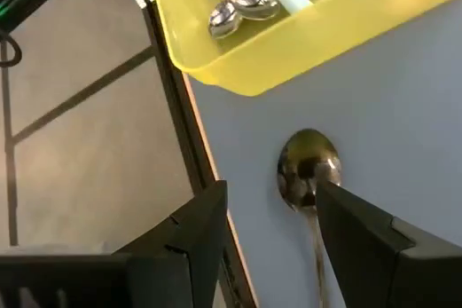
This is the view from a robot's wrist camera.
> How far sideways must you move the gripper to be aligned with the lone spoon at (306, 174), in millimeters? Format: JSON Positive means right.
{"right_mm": 21}
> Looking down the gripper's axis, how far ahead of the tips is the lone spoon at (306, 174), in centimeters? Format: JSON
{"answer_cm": 5.5}
